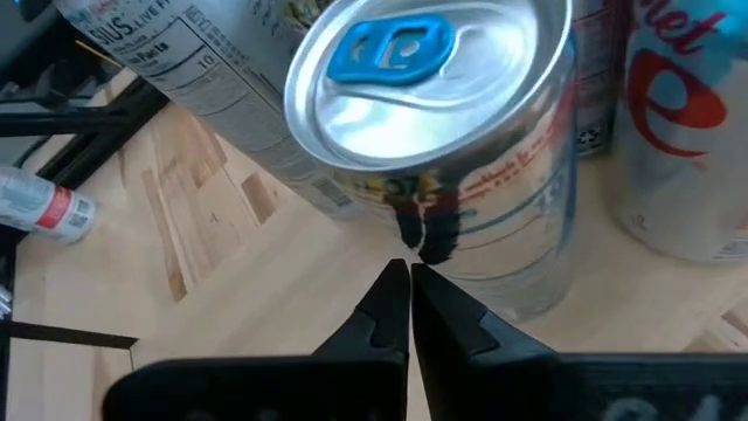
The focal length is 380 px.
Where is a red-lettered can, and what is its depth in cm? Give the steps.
Pixel: (44, 209)
Endpoints: (36, 231), (51, 182)
Span in pixels = √((51 - 36)² + (231 - 182)²) = 51 px
Real span ≈ 5.4 cm
Depth = focal length · real span / span in pixels = 380 · 5.4 / 51 = 40.2 cm
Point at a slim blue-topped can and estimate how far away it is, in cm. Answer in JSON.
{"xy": [429, 83], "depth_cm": 7.6}
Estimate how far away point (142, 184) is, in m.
0.428
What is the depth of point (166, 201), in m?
0.393
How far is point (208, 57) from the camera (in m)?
0.122
